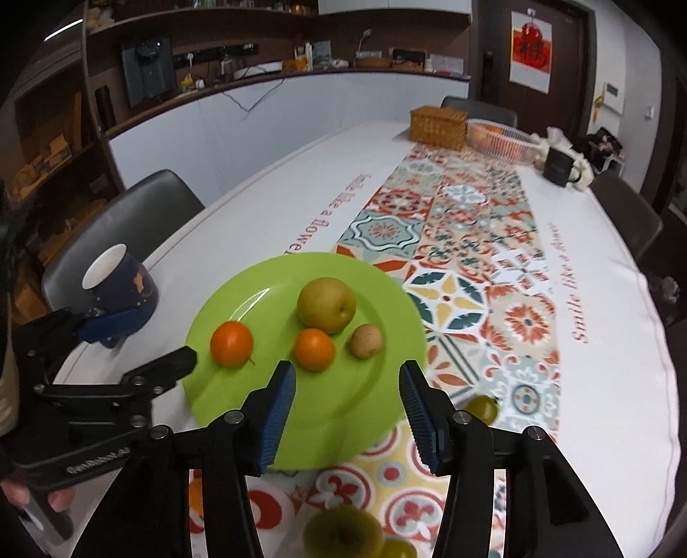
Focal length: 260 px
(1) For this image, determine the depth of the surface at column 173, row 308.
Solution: 27.7 centimetres
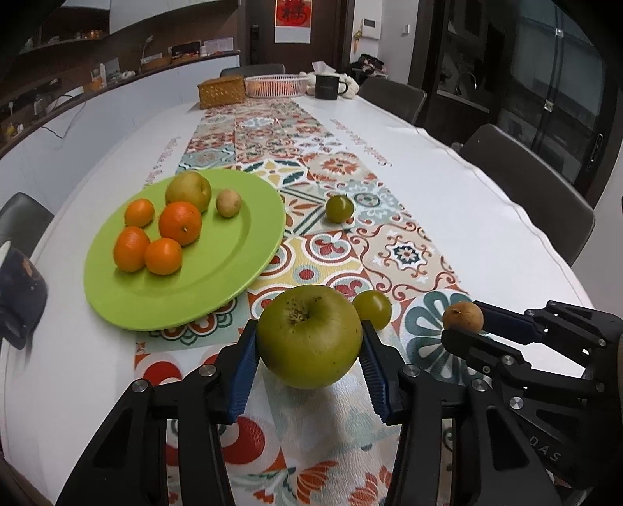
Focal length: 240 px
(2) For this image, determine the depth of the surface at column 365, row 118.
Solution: 55.1 centimetres
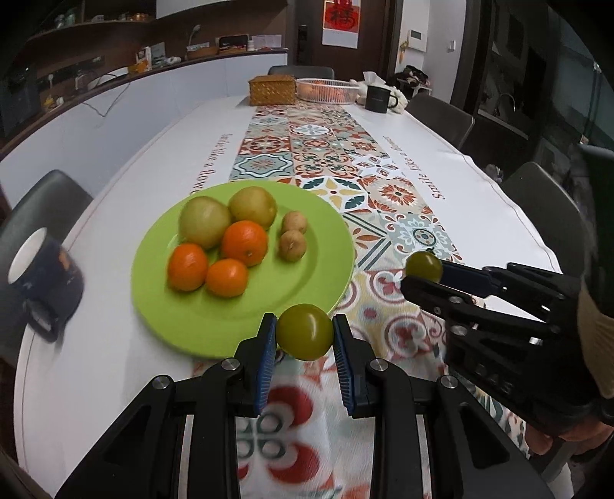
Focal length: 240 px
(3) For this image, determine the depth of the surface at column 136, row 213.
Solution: 27.7 centimetres
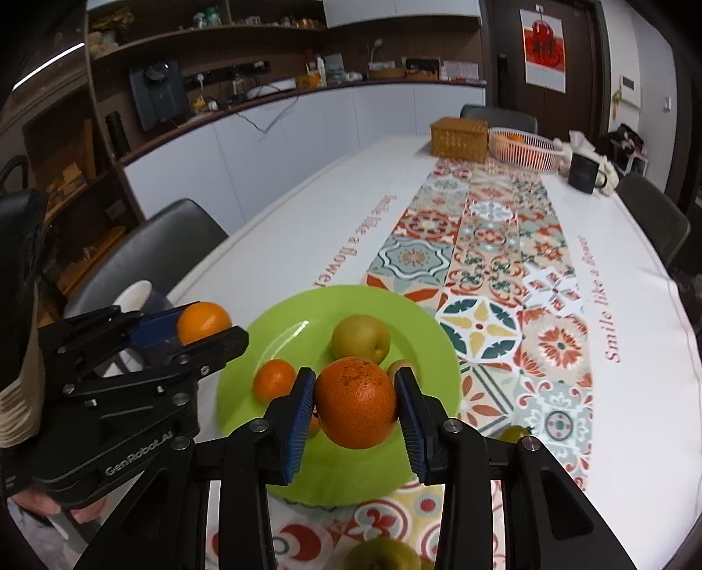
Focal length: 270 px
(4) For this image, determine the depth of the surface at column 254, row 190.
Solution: 105.8 centimetres
